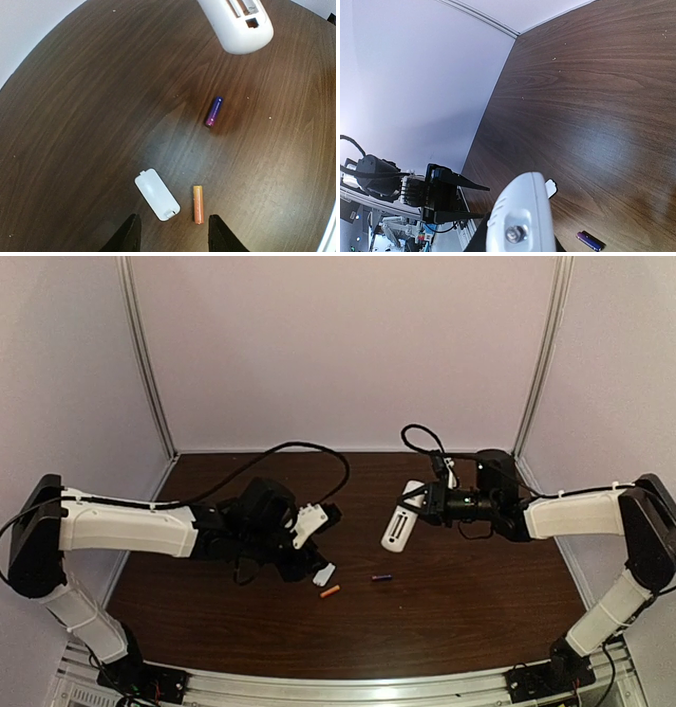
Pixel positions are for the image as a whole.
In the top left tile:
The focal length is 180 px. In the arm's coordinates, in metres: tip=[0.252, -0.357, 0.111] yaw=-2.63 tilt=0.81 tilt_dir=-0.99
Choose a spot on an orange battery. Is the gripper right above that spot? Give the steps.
Orange battery: at (198, 204)
Spot straight below the gripper: (180, 211)
Error right in the picture ~ 0.020 m
Error up in the picture ~ 0.008 m
Picture right, in the arm's axes = (cos(yaw), sin(yaw)) = (cos(-2.63), sin(-2.63)) = (-0.872, -0.490)
Picture up, in the arm's axes = (-sin(yaw), cos(yaw)) = (0.490, -0.872)
Move = error right * picture right + error up * picture up = 0.020 * (-0.872, -0.490) + 0.008 * (0.490, -0.872) = (-0.014, -0.017) m
Target = tip + move = (0.252, -0.357) + (-0.014, -0.017) = (0.238, -0.374) m
Distance to move = sqrt((-0.014)**2 + (-0.017)**2) = 0.022 m
Lined up (within 0.02 m)? 0.022 >= 0.02, so no
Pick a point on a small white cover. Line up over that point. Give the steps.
Small white cover: at (156, 195)
Spot straight below the gripper: (180, 211)
Error right in the picture ~ -0.027 m
Error up in the picture ~ 0.019 m
Picture right, in the arm's axes = (cos(yaw), sin(yaw)) = (cos(-2.63), sin(-2.63)) = (-0.872, -0.490)
Picture up, in the arm's axes = (-sin(yaw), cos(yaw)) = (0.490, -0.872)
Move = error right * picture right + error up * picture up = -0.027 * (-0.872, -0.490) + 0.019 * (0.490, -0.872) = (0.033, -0.003) m
Target = tip + move = (0.252, -0.357) + (0.033, -0.003) = (0.285, -0.360) m
Distance to move = sqrt(0.033**2 + (-0.003)**2) = 0.033 m
Already lined up (within 0.02 m)? 0.033 >= 0.02, so no
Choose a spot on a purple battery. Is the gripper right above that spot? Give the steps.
Purple battery: at (214, 111)
Spot straight below the gripper: (180, 211)
Error right in the picture ~ 0.043 m
Error up in the picture ~ 0.120 m
Picture right, in the arm's axes = (cos(yaw), sin(yaw)) = (cos(-2.63), sin(-2.63)) = (-0.872, -0.490)
Picture up, in the arm's axes = (-sin(yaw), cos(yaw)) = (0.490, -0.872)
Move = error right * picture right + error up * picture up = 0.043 * (-0.872, -0.490) + 0.120 * (0.490, -0.872) = (0.021, -0.126) m
Target = tip + move = (0.252, -0.357) + (0.021, -0.126) = (0.273, -0.483) m
Distance to move = sqrt(0.021**2 + (-0.126)**2) = 0.128 m
Lined up (within 0.02 m)? 0.128 >= 0.02, so no
